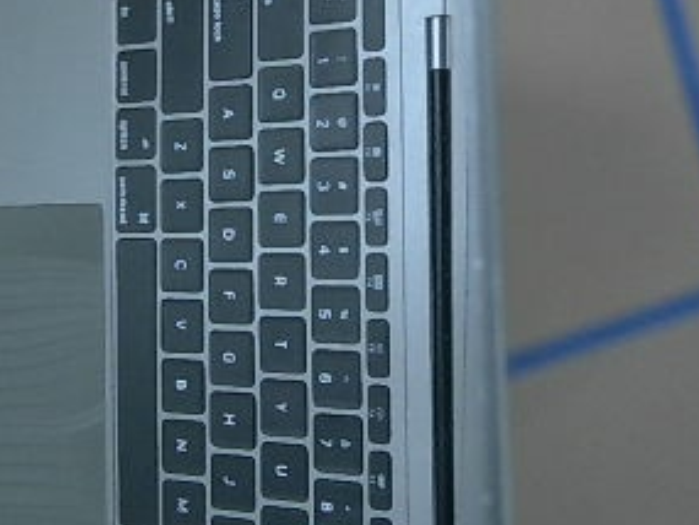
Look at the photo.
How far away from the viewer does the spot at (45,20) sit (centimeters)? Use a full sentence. The z-distance from the camera to the spot at (45,20) is 39.2 cm.
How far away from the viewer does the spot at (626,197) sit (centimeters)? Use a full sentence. The spot at (626,197) appears at a camera distance of 45.3 cm.
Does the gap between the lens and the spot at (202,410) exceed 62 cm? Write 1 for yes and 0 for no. 0
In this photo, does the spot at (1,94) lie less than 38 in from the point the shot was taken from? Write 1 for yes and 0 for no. 1
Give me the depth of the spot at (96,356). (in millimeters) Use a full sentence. From where the picture was taken, the spot at (96,356) is about 387 mm away.
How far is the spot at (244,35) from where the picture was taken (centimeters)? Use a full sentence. The camera is separated from the spot at (244,35) by 36.1 cm.
